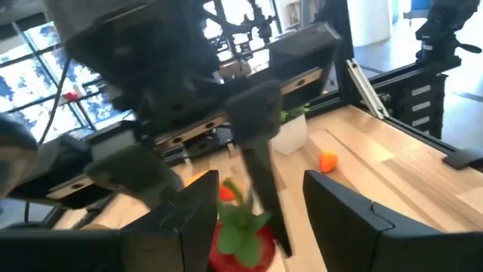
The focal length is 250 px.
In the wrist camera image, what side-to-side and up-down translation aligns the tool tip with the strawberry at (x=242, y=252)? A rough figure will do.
left: 0 inches and down: 1 inch

